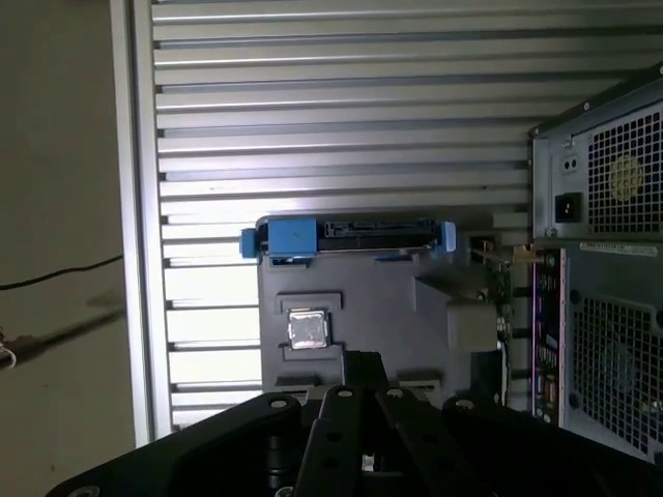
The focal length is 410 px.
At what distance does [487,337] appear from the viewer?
0.237 m

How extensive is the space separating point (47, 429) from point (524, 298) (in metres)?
1.385

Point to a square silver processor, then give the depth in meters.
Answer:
(308,329), 0.362 meters

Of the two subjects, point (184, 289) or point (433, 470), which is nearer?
point (433, 470)

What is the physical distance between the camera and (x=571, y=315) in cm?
31.5

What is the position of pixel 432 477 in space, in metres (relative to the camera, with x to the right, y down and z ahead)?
(0.018, 0.040, 0.073)

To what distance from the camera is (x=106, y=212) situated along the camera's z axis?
116.9 centimetres

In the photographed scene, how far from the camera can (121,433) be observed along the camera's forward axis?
118.7 cm

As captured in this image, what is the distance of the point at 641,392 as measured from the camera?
0.245 metres

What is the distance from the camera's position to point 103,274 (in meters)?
1.171

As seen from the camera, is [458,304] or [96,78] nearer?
[458,304]

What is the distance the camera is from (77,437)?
119.0 centimetres

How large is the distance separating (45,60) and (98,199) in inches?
16.66

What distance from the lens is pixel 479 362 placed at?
327mm

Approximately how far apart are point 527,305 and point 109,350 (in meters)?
1.171

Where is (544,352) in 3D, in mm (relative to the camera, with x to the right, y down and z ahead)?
(185, 86, 354)

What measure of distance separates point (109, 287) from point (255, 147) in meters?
1.000

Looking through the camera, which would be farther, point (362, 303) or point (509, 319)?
point (362, 303)

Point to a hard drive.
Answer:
(352, 234)
